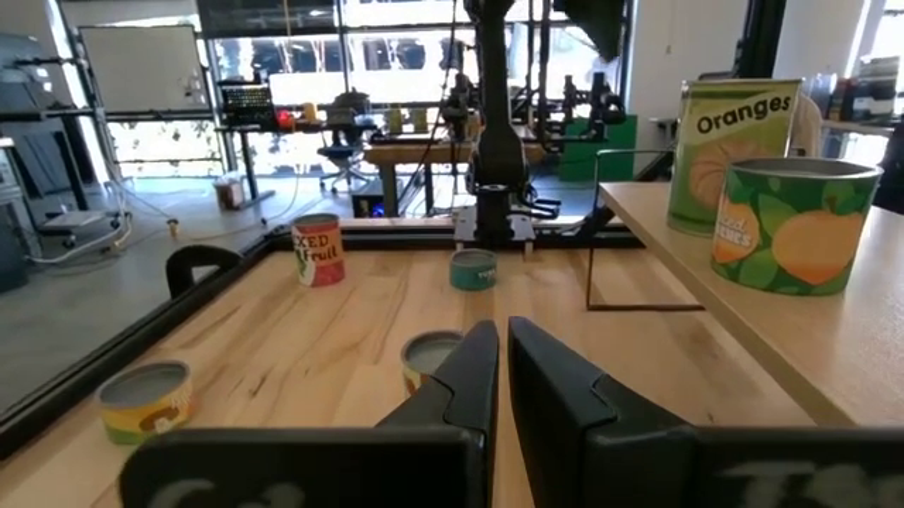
Query: Which of the green-labelled can located at (795, 202) or the red-labelled can located at (318, 253) would a ball rolled straight from the camera at constant speed hit first, if aimed at each in turn?
Result: the green-labelled can
Query: Slicing the image top to bottom at a point between the green-labelled can located at (795, 202) and the red-labelled can located at (318, 253), would the red-labelled can located at (318, 253) be in the left or right half?
Result: left
Query: To make the green-labelled can located at (795, 202) bump the red-labelled can located at (318, 253) by a sideways shove, should the shove go leftward or rightward, as the camera sees it?
Result: leftward
Query: First claim: the green-labelled can located at (795, 202) is nearer the camera than the red-labelled can located at (318, 253). Second claim: the red-labelled can located at (318, 253) is nearer the camera than the green-labelled can located at (795, 202). Which is false, the first claim or the second claim?
Result: the second claim
